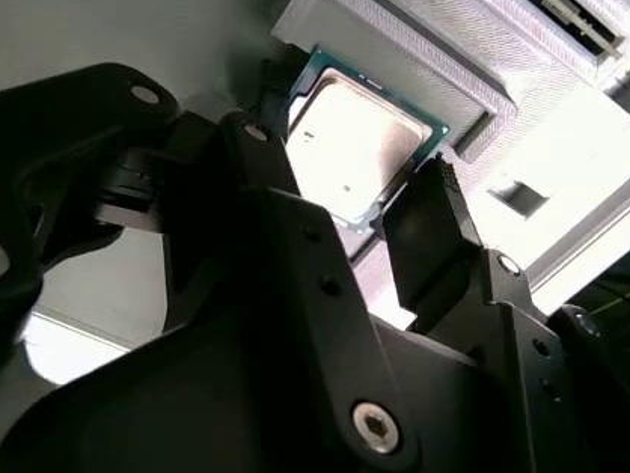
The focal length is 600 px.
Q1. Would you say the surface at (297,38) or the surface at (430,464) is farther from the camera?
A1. The surface at (297,38).

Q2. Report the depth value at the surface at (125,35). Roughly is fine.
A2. Around 14cm.

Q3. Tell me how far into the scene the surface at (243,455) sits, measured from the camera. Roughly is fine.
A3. Around 7cm.

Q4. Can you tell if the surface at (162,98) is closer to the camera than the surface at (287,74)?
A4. Yes.

